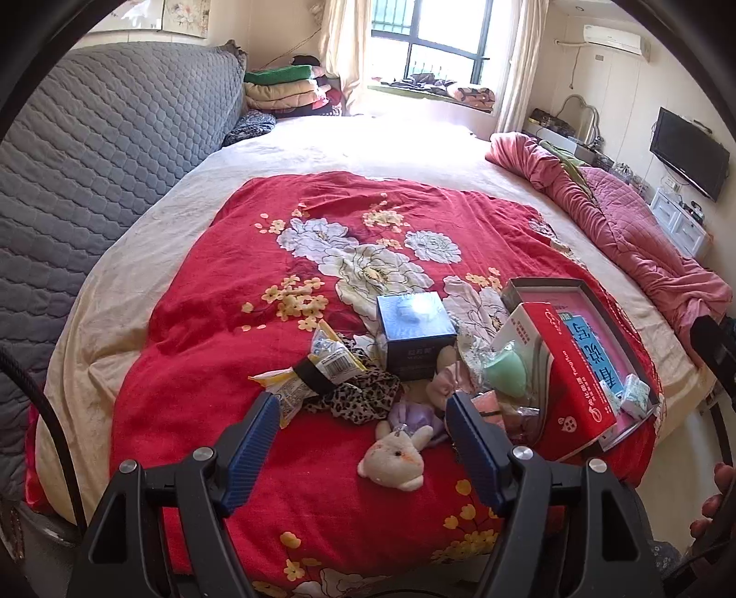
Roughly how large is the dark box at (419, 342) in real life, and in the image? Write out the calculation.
Physical size ~ 9.9 cm
Edges: (412, 293), (425, 379)
Size in pixels = sqrt((425 - 412)**2 + (379 - 293)**2) = 87 px
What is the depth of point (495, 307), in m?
0.404
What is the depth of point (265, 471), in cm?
23.2
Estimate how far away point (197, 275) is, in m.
0.375
